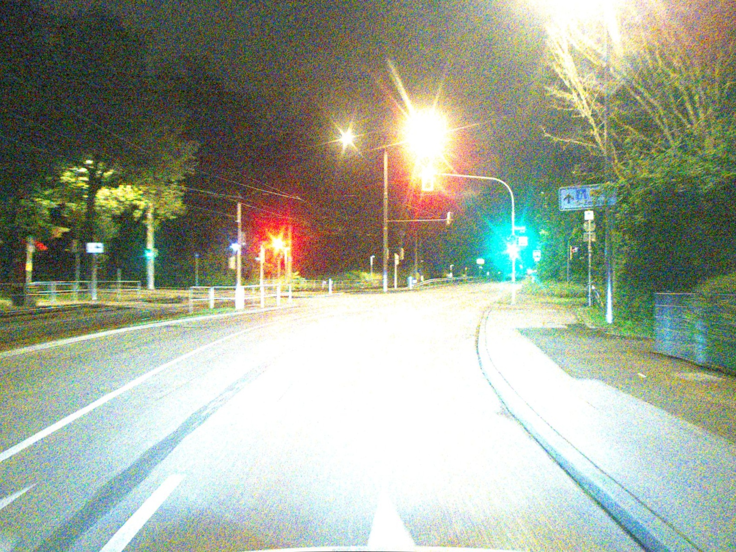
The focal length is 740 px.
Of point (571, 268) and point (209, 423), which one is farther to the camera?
point (571, 268)

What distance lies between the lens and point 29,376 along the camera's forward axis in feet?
35.5

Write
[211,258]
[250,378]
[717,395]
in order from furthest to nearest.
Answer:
[211,258] > [250,378] > [717,395]

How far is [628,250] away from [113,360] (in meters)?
14.1

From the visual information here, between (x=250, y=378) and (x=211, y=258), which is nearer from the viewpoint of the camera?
(x=250, y=378)

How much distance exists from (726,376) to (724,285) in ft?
4.99

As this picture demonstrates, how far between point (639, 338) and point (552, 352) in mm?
4088

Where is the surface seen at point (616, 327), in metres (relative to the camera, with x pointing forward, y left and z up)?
(18.97, -6.29, -1.24)

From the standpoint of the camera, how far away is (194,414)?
26.0 feet

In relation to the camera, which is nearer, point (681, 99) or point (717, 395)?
point (717, 395)

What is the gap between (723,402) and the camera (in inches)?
322

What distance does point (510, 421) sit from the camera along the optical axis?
804 cm

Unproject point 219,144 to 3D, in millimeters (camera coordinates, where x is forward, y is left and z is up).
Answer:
(69030, 13859, 11704)

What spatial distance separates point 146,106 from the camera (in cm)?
3964

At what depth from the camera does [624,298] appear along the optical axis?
2190 cm

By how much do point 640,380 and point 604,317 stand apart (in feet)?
38.5

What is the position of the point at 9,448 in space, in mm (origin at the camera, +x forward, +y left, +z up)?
(6393, 3109, -1427)

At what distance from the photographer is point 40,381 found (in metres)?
10.3

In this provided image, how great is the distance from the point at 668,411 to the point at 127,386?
6.68 metres

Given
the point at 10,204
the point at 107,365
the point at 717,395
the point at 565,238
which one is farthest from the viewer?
the point at 565,238

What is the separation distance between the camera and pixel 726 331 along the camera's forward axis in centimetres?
1075

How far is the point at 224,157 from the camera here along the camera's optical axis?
69848 millimetres

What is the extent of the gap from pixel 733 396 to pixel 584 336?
830 cm
